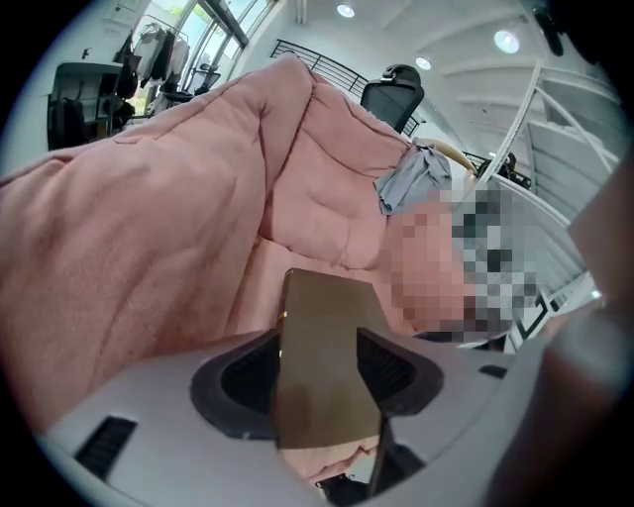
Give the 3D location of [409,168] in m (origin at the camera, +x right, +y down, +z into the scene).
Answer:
(0.293, -0.276, 0.398)

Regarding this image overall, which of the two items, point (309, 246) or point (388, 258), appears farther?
point (388, 258)

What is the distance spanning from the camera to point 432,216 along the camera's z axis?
1.166 ft

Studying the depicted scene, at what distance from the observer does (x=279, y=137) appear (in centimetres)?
24.8

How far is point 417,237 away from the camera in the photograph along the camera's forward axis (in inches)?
14.63

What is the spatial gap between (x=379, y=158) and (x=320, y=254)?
0.35 metres

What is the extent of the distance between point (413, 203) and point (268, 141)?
1.353ft

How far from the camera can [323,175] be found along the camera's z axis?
35.4 cm

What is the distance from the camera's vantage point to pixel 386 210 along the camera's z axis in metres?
0.42

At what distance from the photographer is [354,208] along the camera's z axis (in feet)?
1.31

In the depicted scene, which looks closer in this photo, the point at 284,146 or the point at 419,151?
the point at 284,146

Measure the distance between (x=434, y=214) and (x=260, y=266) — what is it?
0.46 metres

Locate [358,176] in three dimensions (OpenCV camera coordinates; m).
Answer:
(0.118, -0.230, 0.404)

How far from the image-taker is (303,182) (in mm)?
329

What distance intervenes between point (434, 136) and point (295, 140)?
6.13 m

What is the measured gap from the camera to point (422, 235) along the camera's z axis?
0.36 metres

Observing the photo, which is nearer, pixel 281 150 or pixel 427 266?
pixel 281 150

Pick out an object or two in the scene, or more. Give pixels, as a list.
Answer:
- book [327,336]
